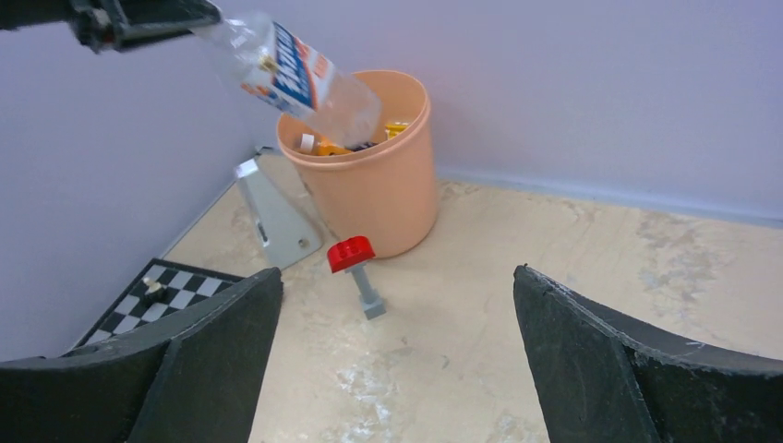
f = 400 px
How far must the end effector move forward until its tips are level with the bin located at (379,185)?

about 351 mm

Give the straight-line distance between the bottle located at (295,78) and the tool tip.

about 295 mm

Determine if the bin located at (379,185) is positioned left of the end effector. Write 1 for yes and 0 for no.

1

